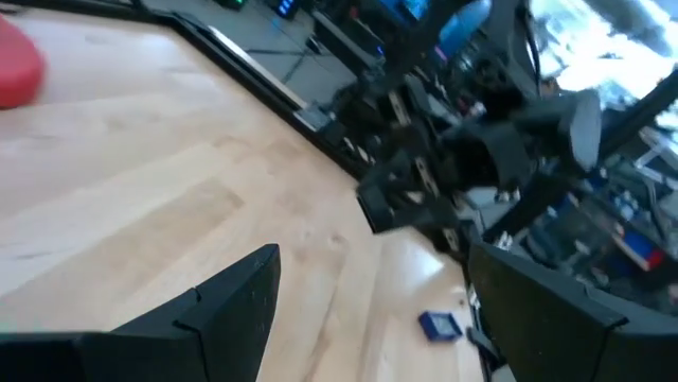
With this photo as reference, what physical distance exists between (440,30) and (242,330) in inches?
22.93

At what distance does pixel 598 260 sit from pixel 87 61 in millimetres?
4625

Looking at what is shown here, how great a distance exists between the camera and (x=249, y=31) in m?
4.256

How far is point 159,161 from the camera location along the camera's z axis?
352 mm

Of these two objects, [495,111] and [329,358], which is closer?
[329,358]

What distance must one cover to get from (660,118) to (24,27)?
33.47 inches

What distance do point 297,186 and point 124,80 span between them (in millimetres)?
251

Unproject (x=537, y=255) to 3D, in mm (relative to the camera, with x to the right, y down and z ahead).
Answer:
(2278, 705, 3962)

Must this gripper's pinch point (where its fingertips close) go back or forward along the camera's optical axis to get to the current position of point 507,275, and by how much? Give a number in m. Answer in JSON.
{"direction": "back", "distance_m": 0.025}

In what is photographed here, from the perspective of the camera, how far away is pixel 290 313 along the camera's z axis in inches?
12.47

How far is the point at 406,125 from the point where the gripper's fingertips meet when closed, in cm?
21.7

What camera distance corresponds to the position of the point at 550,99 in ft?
1.069

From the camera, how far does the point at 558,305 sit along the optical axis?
0.222ft

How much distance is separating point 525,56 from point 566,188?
0.300 metres

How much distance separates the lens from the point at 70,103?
331 mm

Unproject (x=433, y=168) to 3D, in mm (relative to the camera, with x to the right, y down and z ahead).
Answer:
(87, -25, 323)

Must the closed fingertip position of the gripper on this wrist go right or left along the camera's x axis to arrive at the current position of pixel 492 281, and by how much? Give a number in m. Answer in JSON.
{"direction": "right", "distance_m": 0.031}

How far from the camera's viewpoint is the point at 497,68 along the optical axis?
1.180 ft

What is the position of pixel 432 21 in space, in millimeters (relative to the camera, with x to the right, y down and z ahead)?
(144, -274, 541)

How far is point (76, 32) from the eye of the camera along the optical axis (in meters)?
0.425

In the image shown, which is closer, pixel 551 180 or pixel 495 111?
pixel 495 111

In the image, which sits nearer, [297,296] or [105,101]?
[297,296]

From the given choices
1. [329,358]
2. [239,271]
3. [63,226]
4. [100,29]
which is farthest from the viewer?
[100,29]

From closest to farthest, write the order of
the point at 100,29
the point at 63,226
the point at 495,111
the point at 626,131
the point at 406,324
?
the point at 63,226
the point at 495,111
the point at 406,324
the point at 100,29
the point at 626,131

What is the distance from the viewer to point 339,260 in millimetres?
428

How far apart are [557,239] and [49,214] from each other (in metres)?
4.499

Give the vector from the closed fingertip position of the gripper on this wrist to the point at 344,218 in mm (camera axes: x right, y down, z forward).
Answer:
(-6, 16, 406)
